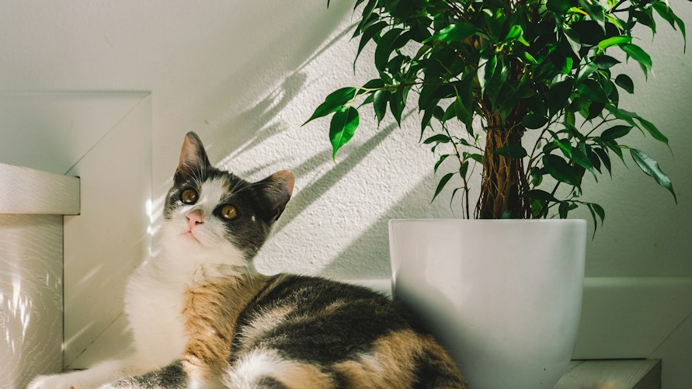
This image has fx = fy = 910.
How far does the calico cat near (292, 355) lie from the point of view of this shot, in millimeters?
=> ~747 mm
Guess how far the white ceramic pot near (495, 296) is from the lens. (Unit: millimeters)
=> ~802 mm
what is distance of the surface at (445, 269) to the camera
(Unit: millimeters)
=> ~816 mm
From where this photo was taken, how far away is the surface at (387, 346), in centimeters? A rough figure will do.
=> ~76 cm
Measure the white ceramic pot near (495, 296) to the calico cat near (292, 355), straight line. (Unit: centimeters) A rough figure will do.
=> ~19 cm
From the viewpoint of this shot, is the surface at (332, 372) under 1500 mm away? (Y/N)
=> Y
